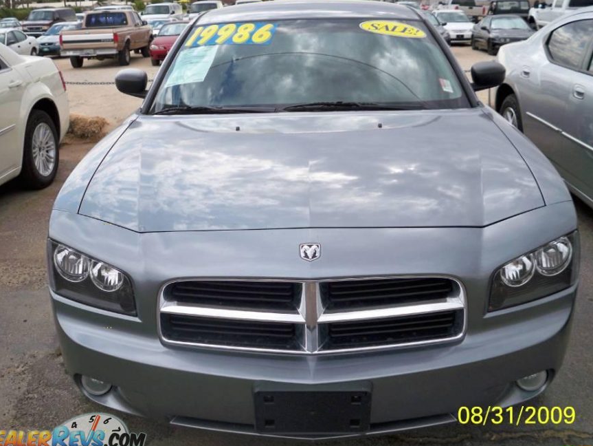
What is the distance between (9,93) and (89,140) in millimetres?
2593

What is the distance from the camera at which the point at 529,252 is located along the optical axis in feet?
6.66

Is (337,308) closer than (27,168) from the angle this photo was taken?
Yes

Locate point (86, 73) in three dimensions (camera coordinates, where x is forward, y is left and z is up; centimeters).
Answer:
(1702, 581, 412)

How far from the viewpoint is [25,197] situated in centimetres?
565

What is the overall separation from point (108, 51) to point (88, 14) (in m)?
2.04

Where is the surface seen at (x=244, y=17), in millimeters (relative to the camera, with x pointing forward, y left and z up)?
(3666, 312, 1224)

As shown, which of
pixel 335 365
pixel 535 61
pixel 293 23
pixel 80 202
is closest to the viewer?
pixel 335 365

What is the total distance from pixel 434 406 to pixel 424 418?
0.08 metres

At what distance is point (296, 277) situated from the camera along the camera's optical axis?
1887mm

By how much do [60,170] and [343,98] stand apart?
445 centimetres

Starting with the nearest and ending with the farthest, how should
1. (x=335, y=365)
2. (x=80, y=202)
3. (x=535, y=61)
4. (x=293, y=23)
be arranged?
(x=335, y=365), (x=80, y=202), (x=293, y=23), (x=535, y=61)

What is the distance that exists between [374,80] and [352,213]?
52.6 inches

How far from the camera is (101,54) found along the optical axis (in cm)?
1828

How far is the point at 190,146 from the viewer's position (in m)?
2.67

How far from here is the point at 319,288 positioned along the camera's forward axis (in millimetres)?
1922

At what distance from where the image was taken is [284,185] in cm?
225

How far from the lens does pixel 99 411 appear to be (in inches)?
104

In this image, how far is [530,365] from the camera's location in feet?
6.65

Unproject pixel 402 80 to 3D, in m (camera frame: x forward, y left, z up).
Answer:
(3.19, -0.55, 0.74)

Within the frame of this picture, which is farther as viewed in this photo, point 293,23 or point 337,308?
point 293,23

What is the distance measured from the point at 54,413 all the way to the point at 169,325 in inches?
39.7

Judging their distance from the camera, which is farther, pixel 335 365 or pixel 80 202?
pixel 80 202
